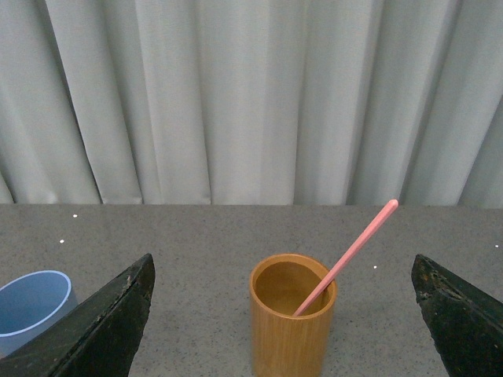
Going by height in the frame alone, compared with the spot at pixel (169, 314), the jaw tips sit higher.
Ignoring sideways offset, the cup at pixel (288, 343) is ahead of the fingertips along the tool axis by 0.10m.
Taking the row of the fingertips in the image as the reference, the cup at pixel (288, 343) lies below it.
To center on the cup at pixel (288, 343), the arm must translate right.
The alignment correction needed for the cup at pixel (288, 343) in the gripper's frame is 0.03m right and 0.19m down.
